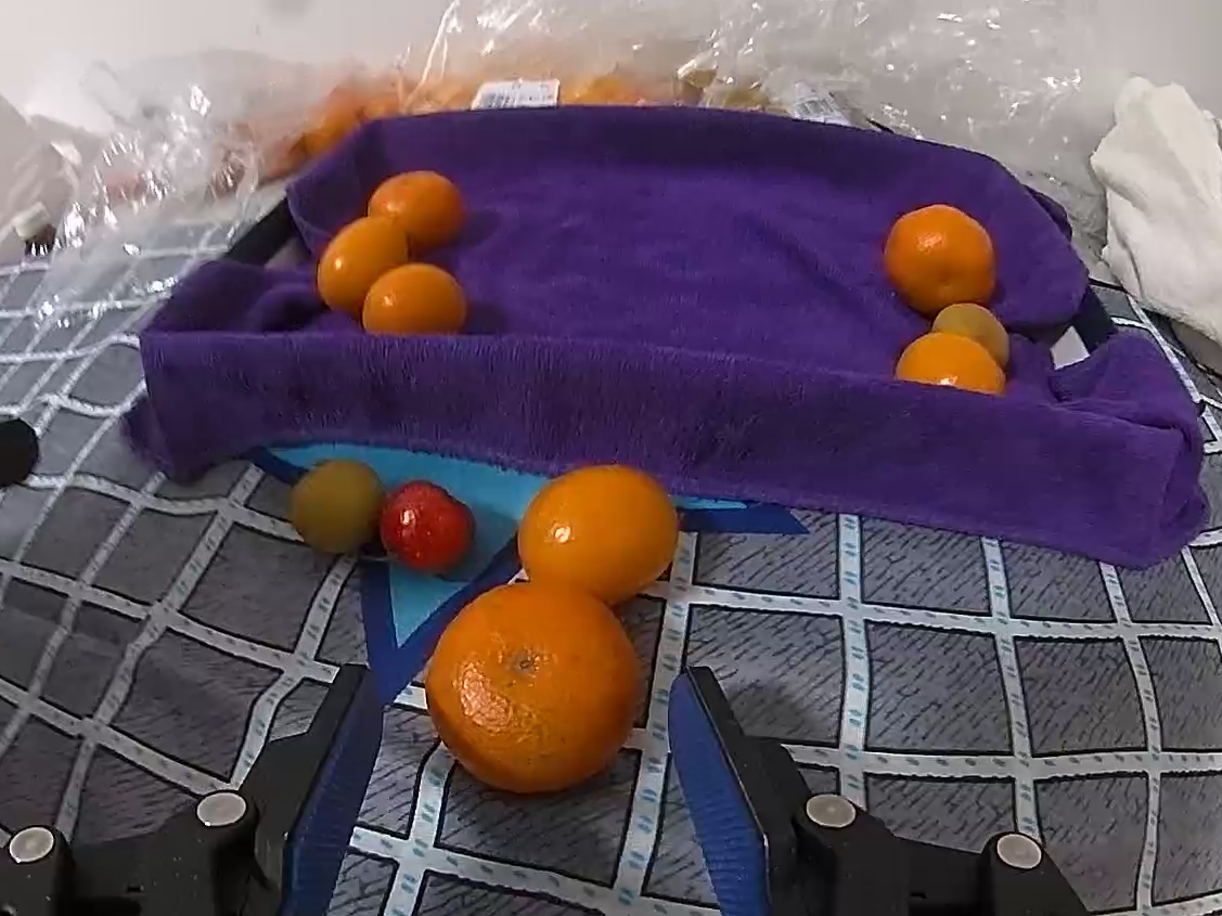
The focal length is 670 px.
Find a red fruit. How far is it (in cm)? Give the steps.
Pixel: (424, 524)
Opposite edges: (385, 500), (466, 554)
Apparent size = sqrt((466 - 385)^2 + (554 - 500)^2) = 97 px
Actual size ≈ 2.3 cm
Depth = focal length * actual size / apparent size = 670 * 2.3 / 97 = 15.9 cm
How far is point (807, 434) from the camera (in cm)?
15.1
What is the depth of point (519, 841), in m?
0.12
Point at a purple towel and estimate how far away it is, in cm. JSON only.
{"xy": [683, 304], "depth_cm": 22.0}
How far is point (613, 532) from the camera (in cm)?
13.8
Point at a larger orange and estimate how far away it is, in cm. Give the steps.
Pixel: (532, 675)
Opposite edges: (427, 671), (636, 704)
Apparent size = sqrt((636 - 427)^2 + (704 - 671)^2) = 212 px
Actual size ≈ 3.9 cm
Depth = focal length * actual size / apparent size = 670 * 3.9 / 212 = 12.3 cm
